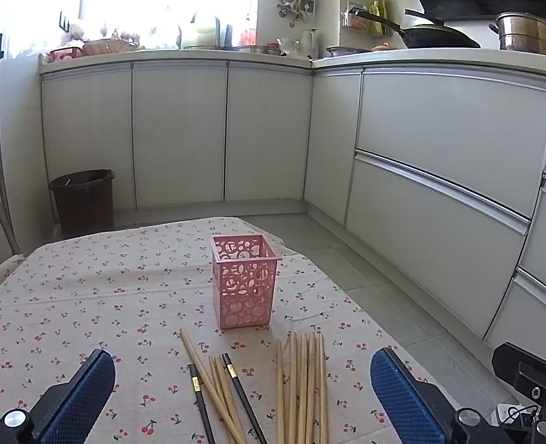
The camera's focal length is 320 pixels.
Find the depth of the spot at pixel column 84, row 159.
It's 1.156 metres away.
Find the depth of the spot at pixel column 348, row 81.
It's 1.151 metres away.
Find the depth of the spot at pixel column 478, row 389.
It's 0.589 metres away.
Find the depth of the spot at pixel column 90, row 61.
It's 1.013 metres away.
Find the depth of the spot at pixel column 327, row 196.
It's 1.388 metres away.
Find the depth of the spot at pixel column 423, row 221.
It's 0.872 metres away.
